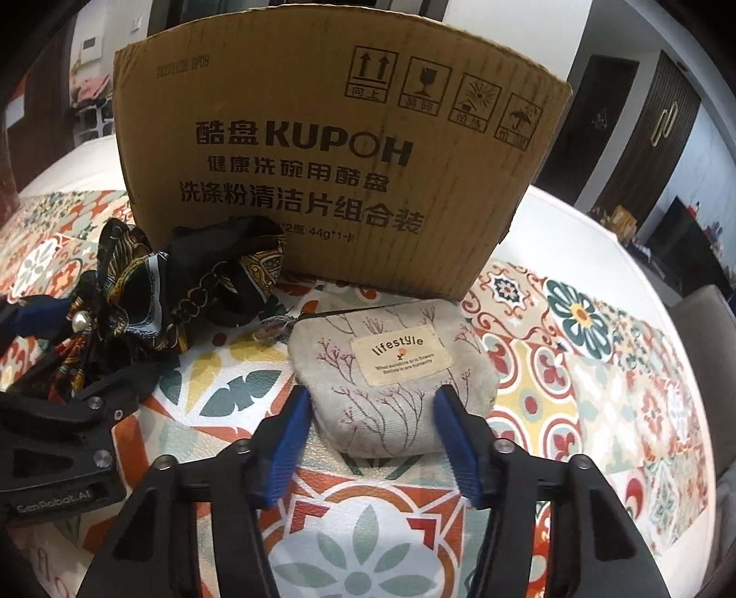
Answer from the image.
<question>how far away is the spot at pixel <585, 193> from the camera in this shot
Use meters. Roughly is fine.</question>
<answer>1.86</answer>
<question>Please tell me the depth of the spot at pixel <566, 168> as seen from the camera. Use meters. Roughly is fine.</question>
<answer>2.15</answer>
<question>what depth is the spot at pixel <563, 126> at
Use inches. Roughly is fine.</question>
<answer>85</answer>
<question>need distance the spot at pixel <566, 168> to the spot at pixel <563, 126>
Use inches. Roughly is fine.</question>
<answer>26</answer>
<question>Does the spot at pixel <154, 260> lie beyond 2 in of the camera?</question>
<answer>yes</answer>
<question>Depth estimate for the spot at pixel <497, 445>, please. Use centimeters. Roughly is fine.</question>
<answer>7</answer>
